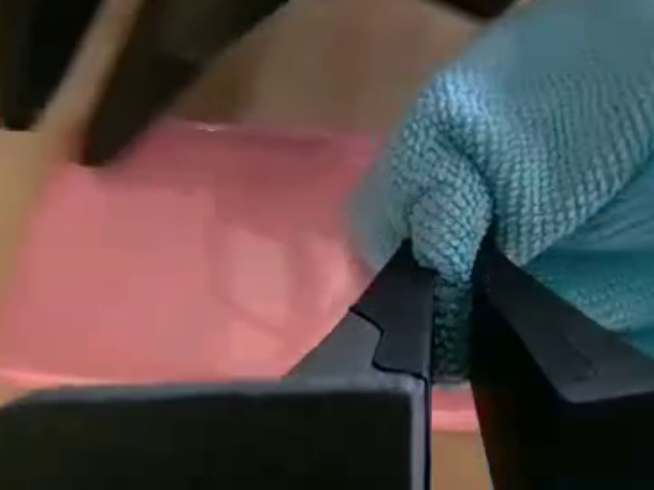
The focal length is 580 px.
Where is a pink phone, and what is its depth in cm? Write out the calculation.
Location: (189, 275)
Edges: (20, 253), (350, 253)
Span in the image = 350 − 20 = 330 px
True span ≈ 8.7 cm
Distance = focal length × true span / span in the image = 580 × 8.7 / 330 = 15.3 cm
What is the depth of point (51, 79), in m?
0.152
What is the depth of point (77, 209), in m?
0.157
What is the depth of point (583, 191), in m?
0.097
